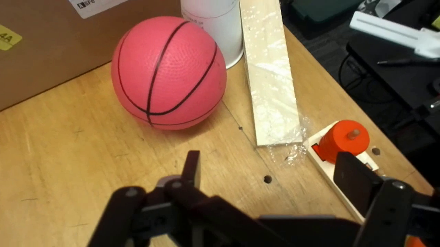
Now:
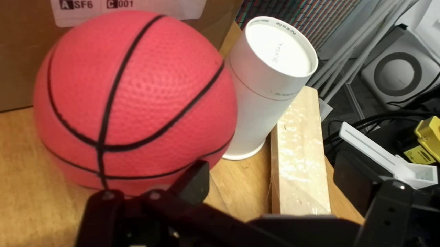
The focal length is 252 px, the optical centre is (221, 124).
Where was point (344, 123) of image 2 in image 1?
[356, 13]
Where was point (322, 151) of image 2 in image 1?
[282, 38]
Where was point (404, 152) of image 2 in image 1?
[432, 23]
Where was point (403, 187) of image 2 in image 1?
on the gripper
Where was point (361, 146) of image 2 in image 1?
[375, 30]
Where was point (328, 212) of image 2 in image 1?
[287, 80]
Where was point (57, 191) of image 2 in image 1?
[116, 99]
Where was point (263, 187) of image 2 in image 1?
[242, 76]
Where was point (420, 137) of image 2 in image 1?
out of view
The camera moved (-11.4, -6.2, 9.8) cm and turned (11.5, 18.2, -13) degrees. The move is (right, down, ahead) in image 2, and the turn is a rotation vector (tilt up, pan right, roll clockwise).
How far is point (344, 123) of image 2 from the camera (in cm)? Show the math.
Match in image 1: (356, 13)
Lens distortion: small
Without the rotation = (356, 13) rotated by (-11.5, -18.2, 13) degrees = (274, 97)
Parallax in x = 274 - 344 = -70 px
Pixels from centre = 274 - 221 = 53 px
Depth = (focal length × move right - pixels from centre × move ahead) / parallax = (252 × (-11.4) - 53 × 9.8) / (-70) = (-2872.8 - 519.4) / (-70) = -3392.2 / (-70) = 48.5 cm
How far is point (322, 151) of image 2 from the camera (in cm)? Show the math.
Match in image 1: (282, 38)
Lens distortion: small
Without the rotation = (282, 38) rotated by (-11.5, -18.2, 13) degrees = (211, 99)
Parallax in x = 211 - 322 = -111 px
Pixels from centre = 211 - 221 = -10 px
Depth = (focal length × move right - pixels from centre × move ahead) / parallax = (252 × (-11.4) - (-10) × 9.8) / (-111) = (-2872.8 - (-98)) / (-111) = -2774.8 / (-111) = 25.0 cm
